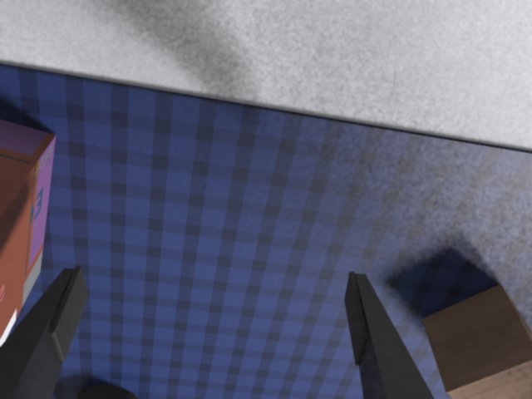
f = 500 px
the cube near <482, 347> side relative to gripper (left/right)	right
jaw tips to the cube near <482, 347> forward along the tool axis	2.0 cm
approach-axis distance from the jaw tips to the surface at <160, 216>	4.7 cm
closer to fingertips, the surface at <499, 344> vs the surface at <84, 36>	the surface at <84, 36>
